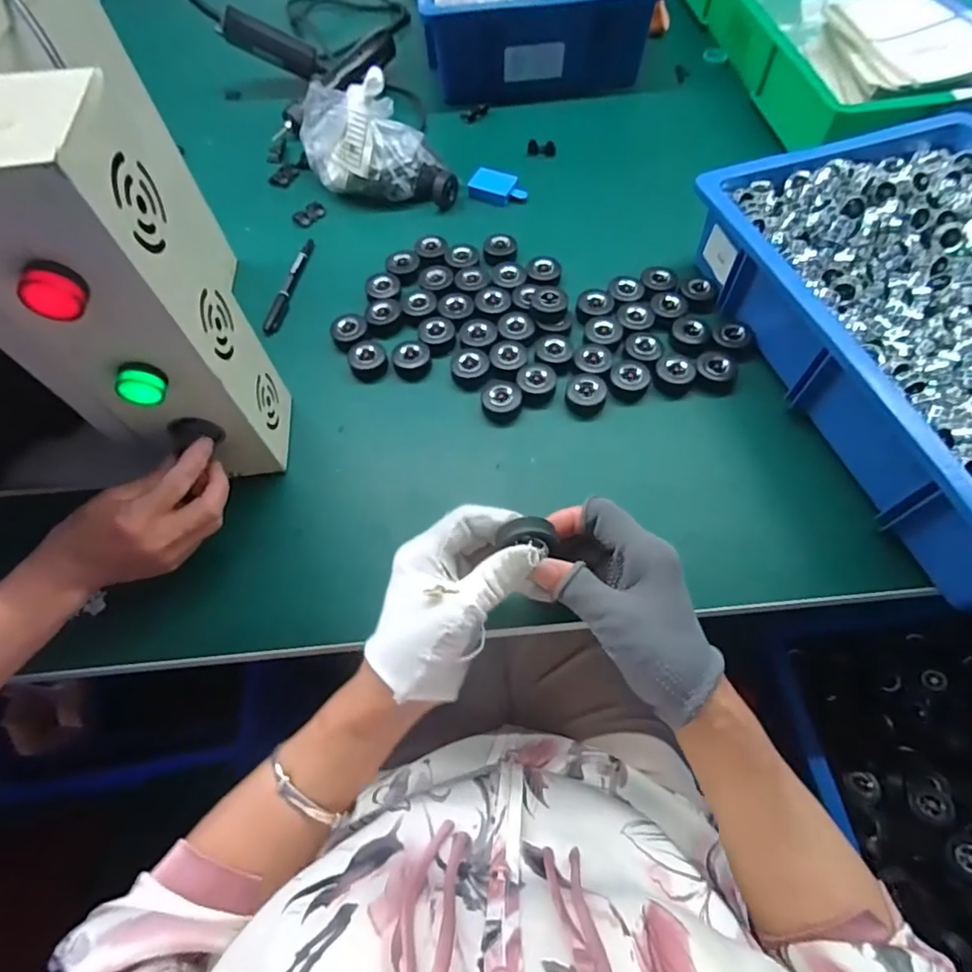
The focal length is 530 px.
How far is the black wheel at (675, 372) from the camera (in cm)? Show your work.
Opposite edges: (675, 353), (675, 397)
Real size across the view ≈ 4.1 cm
Size in pixels = 397 - 353 = 44 px
Depth = focal length · real size / size in pixels = 530 · 4.1 / 44 = 49.4 cm
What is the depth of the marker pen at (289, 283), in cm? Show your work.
Opposite edges: (309, 238), (267, 336)
Real size across the view ≈ 11.7 cm
Size in pixels = √((309 - 267)² + (336 - 238)²) = 107 px
Depth = focal length · real size / size in pixels = 530 · 11.7 / 107 = 58.0 cm
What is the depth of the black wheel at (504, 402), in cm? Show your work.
Opposite edges: (502, 380), (502, 423)
Real size across the view ≈ 4.1 cm
Size in pixels = 423 - 380 = 43 px
Depth = focal length · real size / size in pixels = 530 · 4.1 / 43 = 50.5 cm
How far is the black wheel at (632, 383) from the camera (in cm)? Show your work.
Opposite edges: (608, 380), (650, 380)
Real size across the view ≈ 4.0 cm
Size in pixels = 650 - 608 = 42 px
Depth = focal length · real size / size in pixels = 530 · 4.0 / 42 = 50.5 cm
